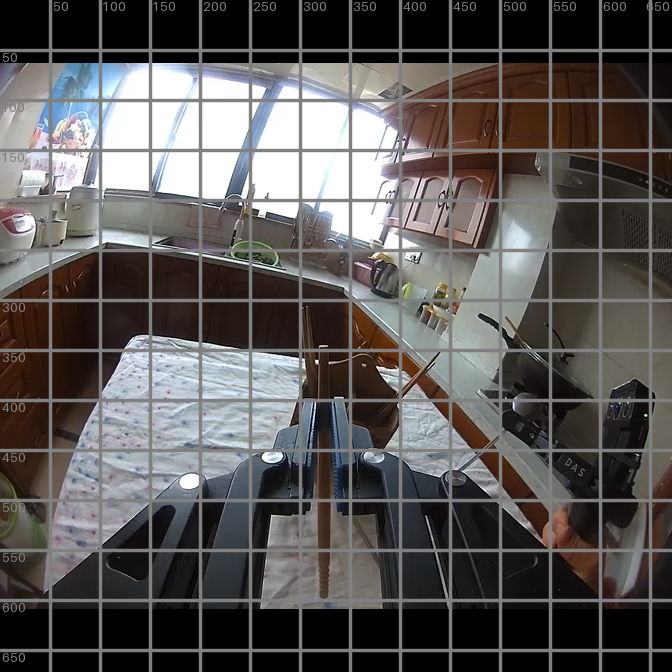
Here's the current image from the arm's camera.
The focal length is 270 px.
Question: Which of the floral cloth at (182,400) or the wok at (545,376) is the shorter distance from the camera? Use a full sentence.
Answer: The floral cloth at (182,400) and the wok at (545,376) differ in depth, and the closer of them is the floral cloth.

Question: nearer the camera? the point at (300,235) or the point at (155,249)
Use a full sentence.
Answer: Comparing the point at (300,235) and the point at (155,249), the smaller distance from the camera belongs to the point at (155,249).

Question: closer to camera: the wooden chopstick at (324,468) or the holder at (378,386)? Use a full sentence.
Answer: Depth-wise, of the wooden chopstick at (324,468) and the holder at (378,386), the nearer is the wooden chopstick.

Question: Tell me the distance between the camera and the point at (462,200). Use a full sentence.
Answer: By my estimate, the point at (462,200) is 111 cm from the camera.

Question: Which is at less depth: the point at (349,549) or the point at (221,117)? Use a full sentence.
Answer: Of the point at (349,549) and the point at (221,117), the camera is closer to the point at (349,549).

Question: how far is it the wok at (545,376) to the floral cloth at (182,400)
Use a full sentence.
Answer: The vector from the wok at (545,376) to the floral cloth at (182,400) has a length of 89 cm.

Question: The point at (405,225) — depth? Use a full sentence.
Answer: The estimated depth of the point at (405,225) from the camera is 152 cm.

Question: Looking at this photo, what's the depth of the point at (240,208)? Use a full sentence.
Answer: The camera sees the point at (240,208) at a depth of 165 cm.

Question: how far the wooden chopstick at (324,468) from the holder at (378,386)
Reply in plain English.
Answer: Straight-line distance, the wooden chopstick at (324,468) to the holder at (378,386): 30 cm.

